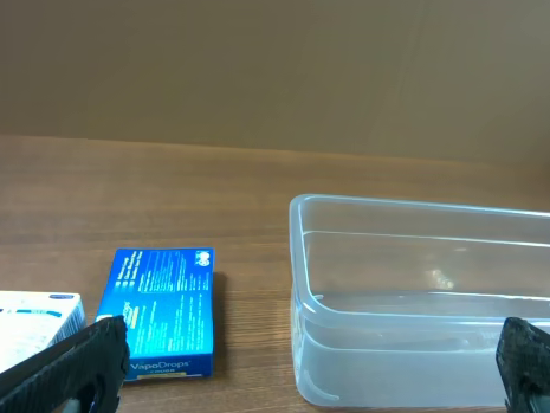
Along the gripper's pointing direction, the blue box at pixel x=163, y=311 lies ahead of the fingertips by 14 centimetres.
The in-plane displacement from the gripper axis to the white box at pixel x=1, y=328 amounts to 19 centimetres to the left and 10 centimetres down.
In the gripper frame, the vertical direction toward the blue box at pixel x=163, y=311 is down.
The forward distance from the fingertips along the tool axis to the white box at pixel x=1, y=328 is 10 centimetres.
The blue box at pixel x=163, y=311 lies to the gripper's left.
